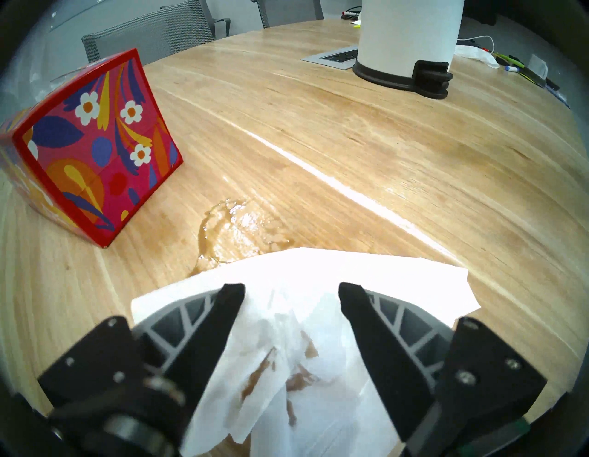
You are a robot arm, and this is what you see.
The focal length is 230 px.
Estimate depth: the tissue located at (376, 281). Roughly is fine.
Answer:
~14 cm
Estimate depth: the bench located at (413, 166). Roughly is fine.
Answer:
~21 cm
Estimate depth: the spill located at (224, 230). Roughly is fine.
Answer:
~18 cm
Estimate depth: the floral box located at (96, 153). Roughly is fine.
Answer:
~14 cm
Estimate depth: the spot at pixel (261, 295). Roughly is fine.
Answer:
~13 cm
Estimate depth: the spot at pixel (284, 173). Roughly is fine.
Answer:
~22 cm
